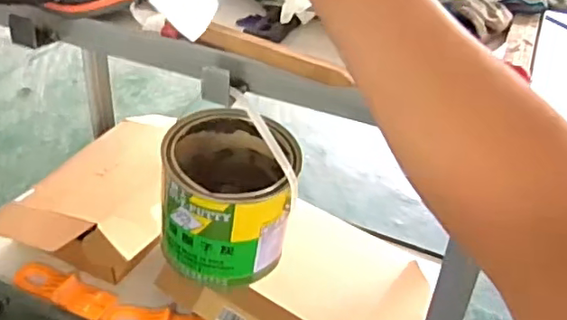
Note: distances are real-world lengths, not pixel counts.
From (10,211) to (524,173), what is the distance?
983 mm

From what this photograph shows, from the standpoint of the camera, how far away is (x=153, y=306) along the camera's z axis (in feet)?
3.531

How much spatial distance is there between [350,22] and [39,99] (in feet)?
5.401

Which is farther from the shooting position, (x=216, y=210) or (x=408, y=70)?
(x=216, y=210)

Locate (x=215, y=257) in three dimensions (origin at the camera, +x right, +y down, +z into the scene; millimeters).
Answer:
(-79, 113, 680)

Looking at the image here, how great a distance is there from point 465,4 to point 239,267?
0.416 m

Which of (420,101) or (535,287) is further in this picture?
(420,101)

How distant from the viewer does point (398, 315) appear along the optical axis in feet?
3.333

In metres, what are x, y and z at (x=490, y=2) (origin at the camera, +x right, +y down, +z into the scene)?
(0.257, -0.195, 0.727)

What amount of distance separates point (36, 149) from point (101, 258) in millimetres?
691

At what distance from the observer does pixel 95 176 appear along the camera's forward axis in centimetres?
114.9

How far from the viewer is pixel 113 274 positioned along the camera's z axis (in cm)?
106.8

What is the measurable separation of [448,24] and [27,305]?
41.75 inches

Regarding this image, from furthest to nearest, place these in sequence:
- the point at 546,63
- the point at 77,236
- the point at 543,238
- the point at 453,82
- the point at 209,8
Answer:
1. the point at 546,63
2. the point at 77,236
3. the point at 209,8
4. the point at 453,82
5. the point at 543,238

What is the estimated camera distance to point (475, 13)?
70.4cm

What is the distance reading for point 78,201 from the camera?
1079 millimetres

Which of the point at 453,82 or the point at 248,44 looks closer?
the point at 453,82

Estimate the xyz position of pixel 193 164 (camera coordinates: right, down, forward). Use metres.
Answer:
(-0.116, 0.006, 0.756)

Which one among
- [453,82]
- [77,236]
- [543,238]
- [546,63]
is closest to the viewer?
[543,238]

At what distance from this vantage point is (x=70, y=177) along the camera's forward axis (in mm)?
1167

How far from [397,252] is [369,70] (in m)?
0.733

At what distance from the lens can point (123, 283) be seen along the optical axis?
1.096 metres

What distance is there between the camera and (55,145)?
1648 millimetres
